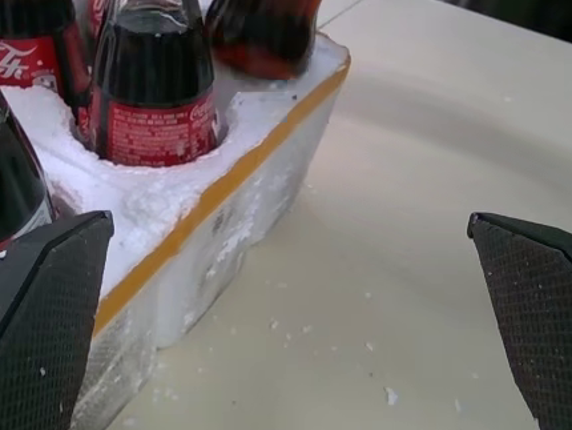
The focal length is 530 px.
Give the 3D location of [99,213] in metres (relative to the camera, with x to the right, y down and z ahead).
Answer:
(-0.035, 0.000, 0.097)

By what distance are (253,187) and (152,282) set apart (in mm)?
72

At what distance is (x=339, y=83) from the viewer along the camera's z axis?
0.283 metres

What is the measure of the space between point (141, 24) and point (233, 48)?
71 mm

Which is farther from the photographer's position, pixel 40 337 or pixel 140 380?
pixel 140 380

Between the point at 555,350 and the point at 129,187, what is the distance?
0.468 ft

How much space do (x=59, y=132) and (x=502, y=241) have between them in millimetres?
169

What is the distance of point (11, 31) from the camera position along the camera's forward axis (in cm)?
20.8

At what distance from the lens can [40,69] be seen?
0.221m

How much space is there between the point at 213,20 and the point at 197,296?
0.130 m

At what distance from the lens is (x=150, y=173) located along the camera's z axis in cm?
19.0

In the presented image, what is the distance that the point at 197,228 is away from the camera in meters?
0.192

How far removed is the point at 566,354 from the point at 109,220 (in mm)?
79

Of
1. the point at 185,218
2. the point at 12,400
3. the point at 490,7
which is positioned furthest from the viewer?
the point at 490,7

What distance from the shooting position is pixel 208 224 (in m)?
0.201

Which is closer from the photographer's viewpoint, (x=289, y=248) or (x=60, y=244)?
(x=60, y=244)

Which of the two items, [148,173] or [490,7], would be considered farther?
[490,7]

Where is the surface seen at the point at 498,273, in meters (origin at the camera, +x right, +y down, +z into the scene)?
(0.038, 0.010, 0.098)

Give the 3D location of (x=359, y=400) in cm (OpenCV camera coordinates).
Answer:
(3.3, 8.4, 24.7)

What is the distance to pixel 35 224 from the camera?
14.5 centimetres

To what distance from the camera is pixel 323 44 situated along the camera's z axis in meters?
0.285

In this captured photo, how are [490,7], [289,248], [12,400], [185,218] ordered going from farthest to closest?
1. [490,7]
2. [289,248]
3. [185,218]
4. [12,400]

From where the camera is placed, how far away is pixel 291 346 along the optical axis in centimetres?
26.0
